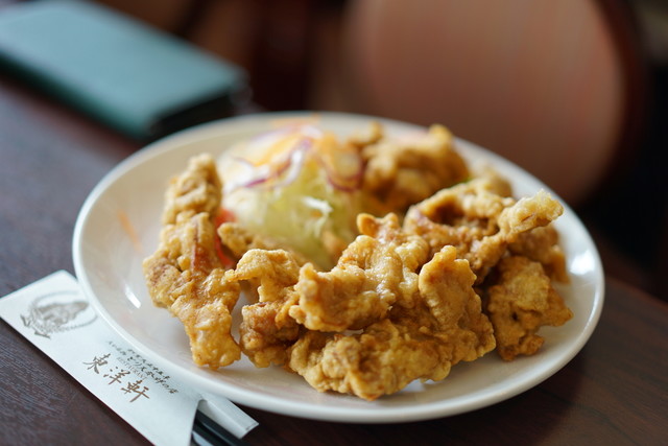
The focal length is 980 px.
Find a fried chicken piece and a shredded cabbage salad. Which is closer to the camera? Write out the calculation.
Fried chicken piece: at (195, 265), depth ≈ 41.2 cm
Shredded cabbage salad: at (295, 189), depth ≈ 50.4 cm
Compare the depths: 41.2 < 50.4
Answer: fried chicken piece
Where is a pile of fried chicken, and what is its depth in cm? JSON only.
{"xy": [378, 280], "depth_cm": 39.3}
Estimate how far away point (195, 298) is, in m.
0.400
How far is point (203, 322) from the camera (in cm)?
38.9
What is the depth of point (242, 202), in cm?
49.7
